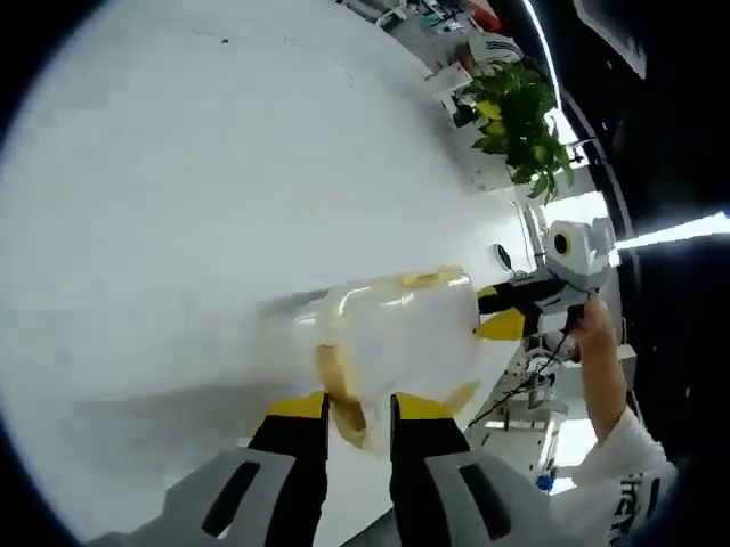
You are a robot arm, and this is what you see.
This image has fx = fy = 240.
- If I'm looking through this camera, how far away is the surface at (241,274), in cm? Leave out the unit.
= 15.3
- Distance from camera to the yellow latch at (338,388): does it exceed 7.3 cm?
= yes
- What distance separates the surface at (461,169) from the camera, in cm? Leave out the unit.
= 50.3
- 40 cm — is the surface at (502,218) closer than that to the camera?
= no
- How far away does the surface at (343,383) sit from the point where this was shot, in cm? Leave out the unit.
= 10.6
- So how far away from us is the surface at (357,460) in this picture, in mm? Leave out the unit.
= 184
